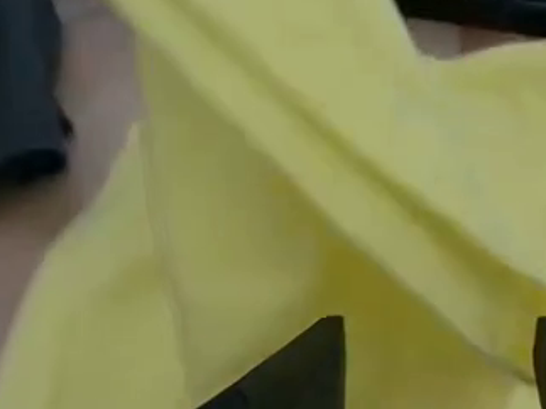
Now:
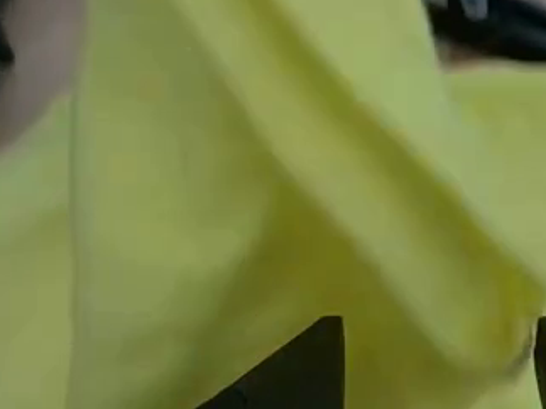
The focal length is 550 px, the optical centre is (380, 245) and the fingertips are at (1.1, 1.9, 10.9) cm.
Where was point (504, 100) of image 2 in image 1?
[517, 78]
